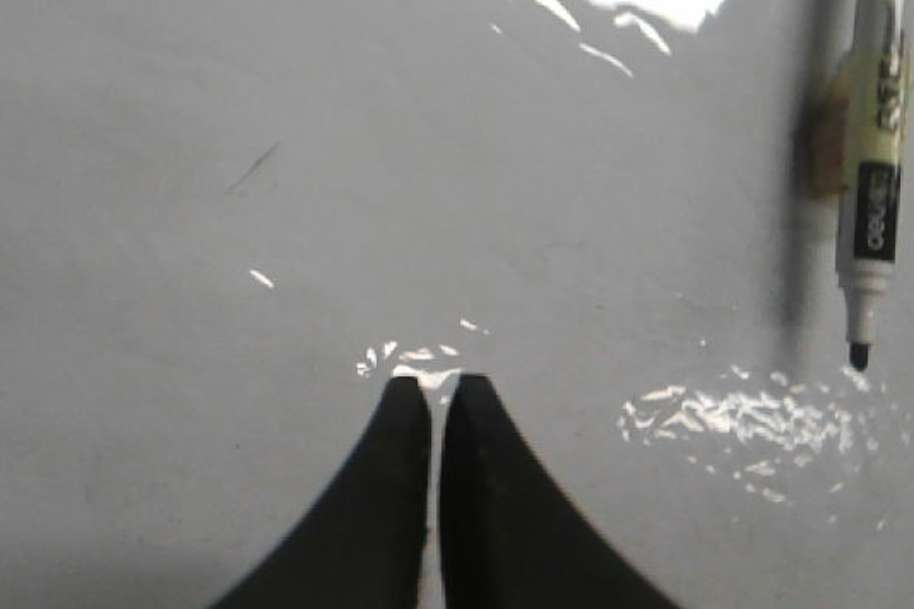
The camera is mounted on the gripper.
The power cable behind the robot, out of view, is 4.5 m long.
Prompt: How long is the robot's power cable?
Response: 4.5 m

Prompt: How far to the side of the end effector does the point at x=235, y=76 lie? (in centimeters) Return JSON. Use signs: + is right.
Response: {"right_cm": -4.9}

Prompt: What forward distance along the gripper's pointing direction separates the fingertips from the point at x=235, y=76? (in centimeters) Return JSON.
Response: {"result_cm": 10.7}

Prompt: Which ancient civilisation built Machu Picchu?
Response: Machu Picchu was built by the Inca.

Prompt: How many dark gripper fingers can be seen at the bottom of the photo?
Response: There are two dark gripper fingers.

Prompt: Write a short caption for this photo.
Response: Gripper above a shiny grey surface

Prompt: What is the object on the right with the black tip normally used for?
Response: It is a marker pen, used for writing or drawing.

